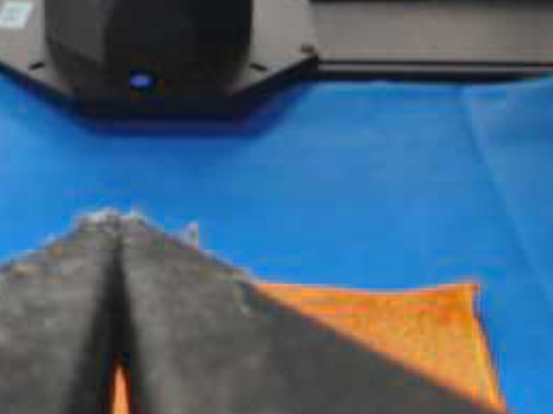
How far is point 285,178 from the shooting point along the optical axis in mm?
715

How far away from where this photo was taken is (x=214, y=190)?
702mm

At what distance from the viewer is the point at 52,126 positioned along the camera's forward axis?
74.6 centimetres

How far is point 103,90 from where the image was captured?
726mm

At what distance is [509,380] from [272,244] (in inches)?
5.25

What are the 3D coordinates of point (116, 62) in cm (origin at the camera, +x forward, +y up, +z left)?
(72.7, 7.6, 8.4)

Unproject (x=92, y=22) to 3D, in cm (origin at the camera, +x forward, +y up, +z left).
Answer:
(71.7, 9.6, 9.5)

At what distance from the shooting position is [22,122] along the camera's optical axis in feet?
2.45

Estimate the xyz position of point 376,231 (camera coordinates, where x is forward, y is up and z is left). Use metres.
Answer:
(0.679, -0.012, -0.048)

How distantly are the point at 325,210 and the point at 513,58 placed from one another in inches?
7.62

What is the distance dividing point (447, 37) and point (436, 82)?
0.158 feet

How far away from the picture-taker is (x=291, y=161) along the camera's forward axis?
2.395 feet

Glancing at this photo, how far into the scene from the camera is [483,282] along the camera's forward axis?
0.65 m

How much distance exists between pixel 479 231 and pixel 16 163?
237 millimetres

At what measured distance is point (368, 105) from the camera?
2.569 ft

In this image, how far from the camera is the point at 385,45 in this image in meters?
0.83
